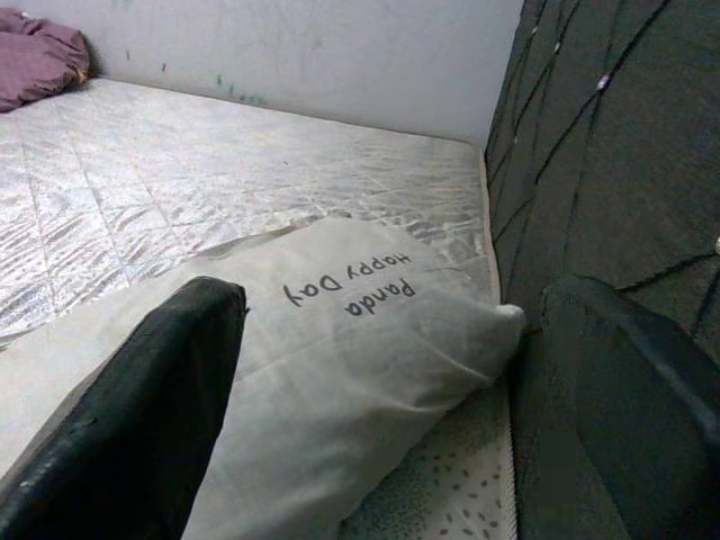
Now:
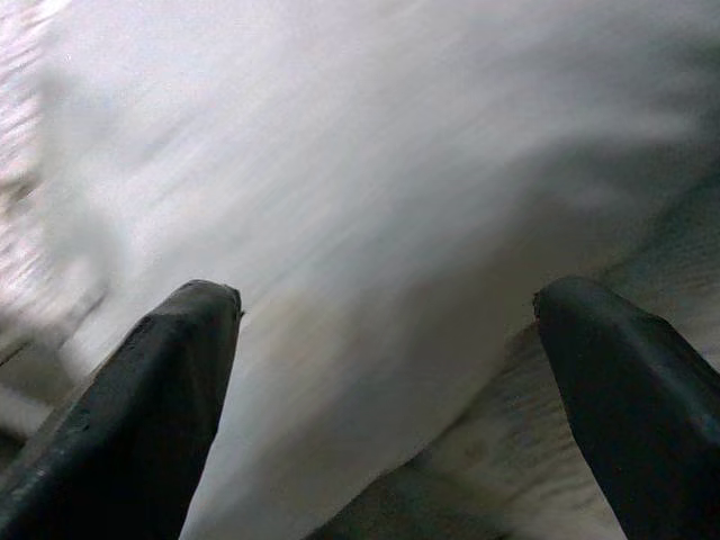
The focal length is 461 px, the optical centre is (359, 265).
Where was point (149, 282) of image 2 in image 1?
out of view
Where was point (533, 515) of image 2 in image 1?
out of view
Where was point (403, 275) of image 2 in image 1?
out of view
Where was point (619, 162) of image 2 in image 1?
out of view
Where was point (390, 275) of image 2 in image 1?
out of view
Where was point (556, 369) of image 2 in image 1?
on the gripper
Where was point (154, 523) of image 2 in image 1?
on the gripper
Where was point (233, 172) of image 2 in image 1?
out of view
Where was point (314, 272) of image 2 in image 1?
out of view
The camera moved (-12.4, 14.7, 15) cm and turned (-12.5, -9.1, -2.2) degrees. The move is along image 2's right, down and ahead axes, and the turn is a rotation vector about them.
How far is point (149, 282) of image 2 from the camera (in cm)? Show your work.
Same point in image 1: out of view, so can't triangulate
Depth by eye: about 13.8 cm
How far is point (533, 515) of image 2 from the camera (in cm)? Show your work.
Same point in image 1: out of view, so can't triangulate
Depth by eye: about 20.7 cm
